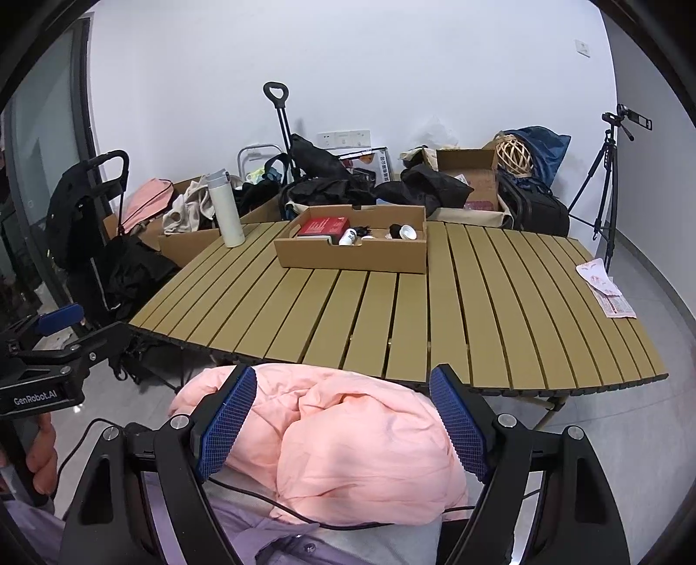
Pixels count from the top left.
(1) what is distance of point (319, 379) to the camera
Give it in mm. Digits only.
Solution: 313
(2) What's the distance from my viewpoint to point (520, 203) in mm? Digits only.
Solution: 628
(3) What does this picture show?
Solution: A wide-angle view past two gripper jaws of a slatted folding table with an open cardboard box and a bottle on it, with bags and boxes piled behind and a puffy pink item in front.
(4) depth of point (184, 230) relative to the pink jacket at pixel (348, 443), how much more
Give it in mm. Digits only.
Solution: 705
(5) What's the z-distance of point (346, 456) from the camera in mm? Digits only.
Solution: 217
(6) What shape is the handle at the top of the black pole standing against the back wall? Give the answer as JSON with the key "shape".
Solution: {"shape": "a rounded closed loop, like a D"}
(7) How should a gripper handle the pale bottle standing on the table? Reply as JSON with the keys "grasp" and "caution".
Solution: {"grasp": "close the jaws around the sides of its body and keep it upright", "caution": "grip firmly but gently, and avoid tipping it in case it holds liquid"}
